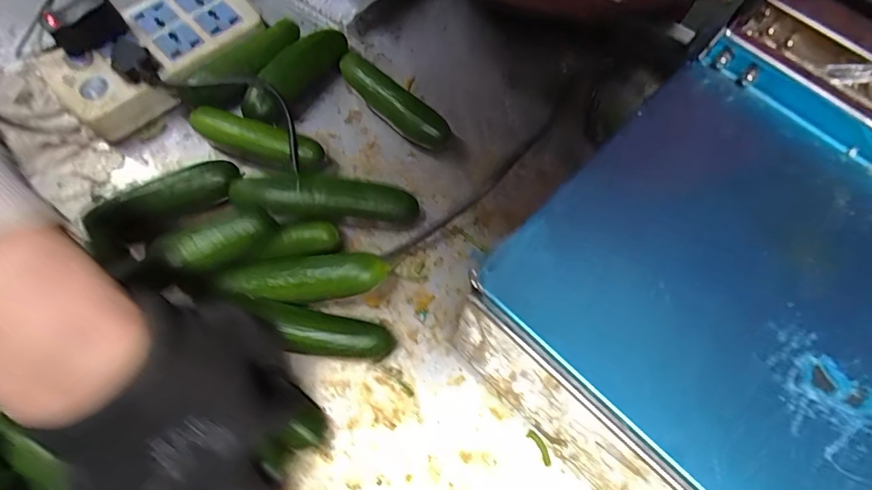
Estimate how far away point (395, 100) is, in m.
0.394
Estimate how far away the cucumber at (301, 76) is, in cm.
42.0
